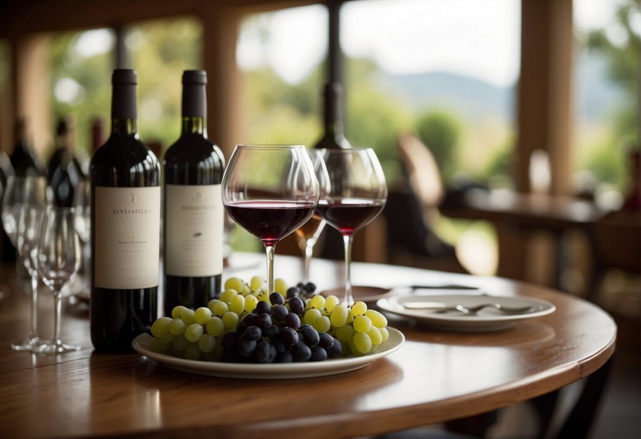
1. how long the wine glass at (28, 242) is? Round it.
0.2 m
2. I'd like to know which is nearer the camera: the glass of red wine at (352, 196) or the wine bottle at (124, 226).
the wine bottle
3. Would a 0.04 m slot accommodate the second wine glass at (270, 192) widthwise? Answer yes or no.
no
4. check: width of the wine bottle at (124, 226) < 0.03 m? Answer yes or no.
no
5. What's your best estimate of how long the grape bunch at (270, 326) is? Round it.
0.2 m
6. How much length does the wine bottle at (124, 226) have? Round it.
0.3 m
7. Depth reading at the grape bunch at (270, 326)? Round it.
1.1 m
